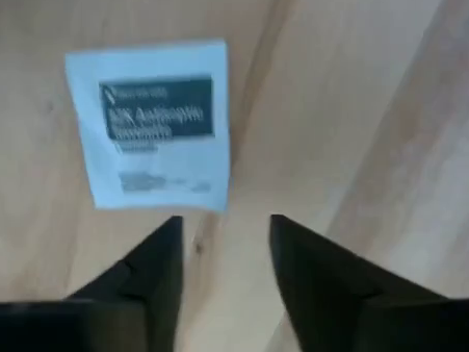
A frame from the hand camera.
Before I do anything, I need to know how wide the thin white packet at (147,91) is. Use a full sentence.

In reality, the thin white packet at (147,91) is 5.1 centimeters wide.

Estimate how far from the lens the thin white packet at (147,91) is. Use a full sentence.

The image puts the thin white packet at (147,91) at a depth of 10.9 centimeters.

